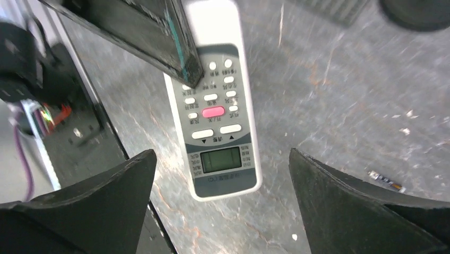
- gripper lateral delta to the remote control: left by 0.6 centimetres
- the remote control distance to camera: 14.9 centimetres
